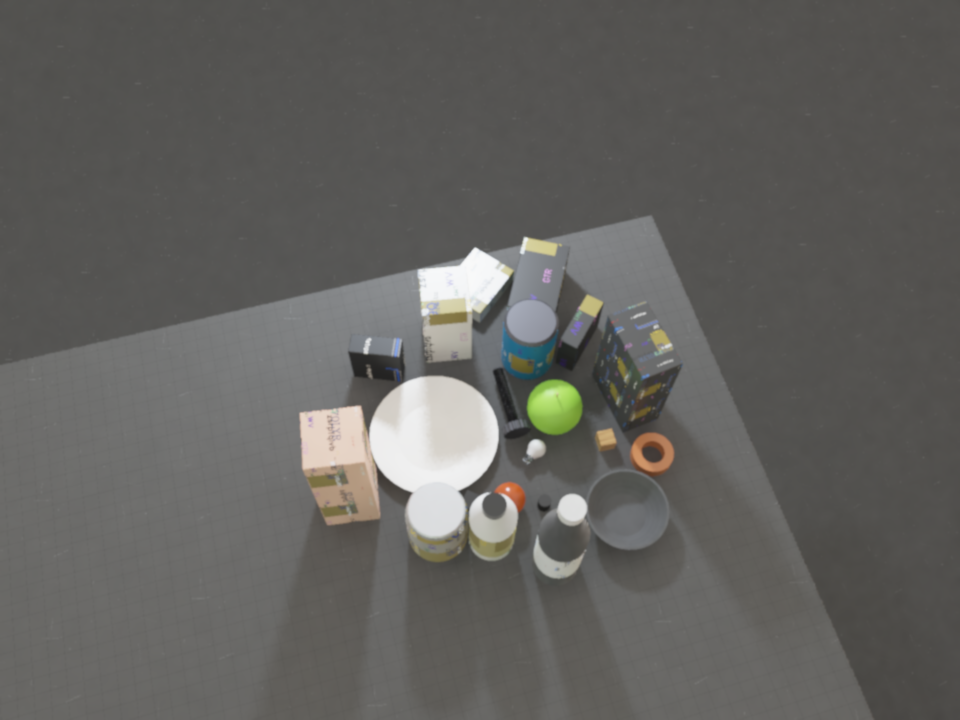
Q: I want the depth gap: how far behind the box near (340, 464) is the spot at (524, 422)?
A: Depth difference is 0.22 metres.
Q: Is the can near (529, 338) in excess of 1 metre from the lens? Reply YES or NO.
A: YES.
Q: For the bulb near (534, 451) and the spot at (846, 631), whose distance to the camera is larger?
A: That's the spot at (846, 631).
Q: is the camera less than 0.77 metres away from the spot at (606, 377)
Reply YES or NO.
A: NO.
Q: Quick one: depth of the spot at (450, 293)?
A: Maybe 1.25 metres.
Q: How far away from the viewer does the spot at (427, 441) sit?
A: It's roughly 1.30 metres from the lens.
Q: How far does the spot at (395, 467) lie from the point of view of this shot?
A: Close to 1.27 metres.
